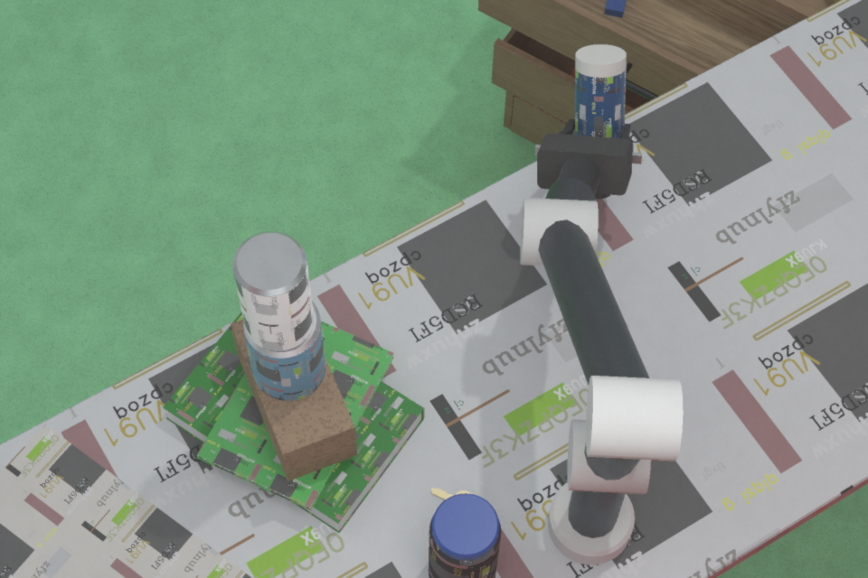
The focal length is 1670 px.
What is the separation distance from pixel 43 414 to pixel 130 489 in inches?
39.02

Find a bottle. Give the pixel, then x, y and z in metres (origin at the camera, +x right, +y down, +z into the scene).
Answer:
[599,92], at (0.180, -0.213, 1.809)

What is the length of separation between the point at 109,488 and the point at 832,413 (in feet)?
2.54

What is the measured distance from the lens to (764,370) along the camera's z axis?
182.4 centimetres

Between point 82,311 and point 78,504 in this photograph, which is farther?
point 82,311

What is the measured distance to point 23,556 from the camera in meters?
1.72

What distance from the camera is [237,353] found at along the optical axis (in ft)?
5.82

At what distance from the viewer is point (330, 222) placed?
112.74 inches

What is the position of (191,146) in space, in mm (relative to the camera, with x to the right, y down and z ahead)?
(-426, -250, 2932)

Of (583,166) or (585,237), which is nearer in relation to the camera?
(585,237)

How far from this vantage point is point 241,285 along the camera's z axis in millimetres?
1477

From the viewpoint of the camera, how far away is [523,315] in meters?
1.85

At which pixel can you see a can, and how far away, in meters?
(274, 290), 1.472 meters

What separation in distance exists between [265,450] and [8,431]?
107.9 cm

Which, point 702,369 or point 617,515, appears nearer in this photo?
point 617,515

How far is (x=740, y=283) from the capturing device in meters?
1.87

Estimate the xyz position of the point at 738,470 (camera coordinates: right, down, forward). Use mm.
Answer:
(323, 193, 1770)

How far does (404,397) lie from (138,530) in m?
0.31

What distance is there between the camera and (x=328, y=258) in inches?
111.47
